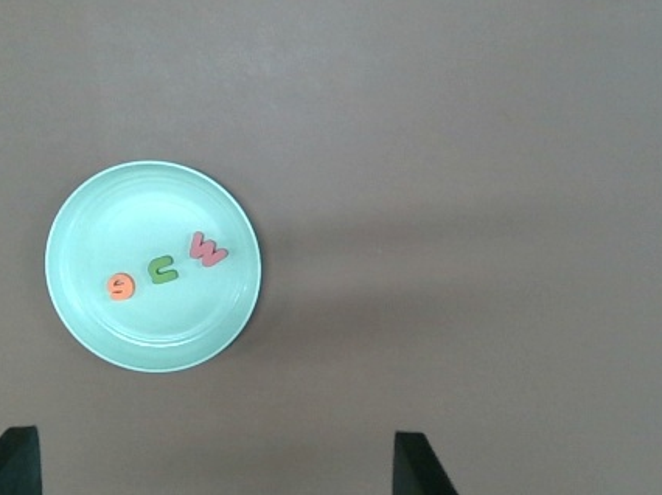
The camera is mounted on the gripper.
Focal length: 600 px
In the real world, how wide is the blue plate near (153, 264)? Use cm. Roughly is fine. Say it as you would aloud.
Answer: Twenty centimetres.
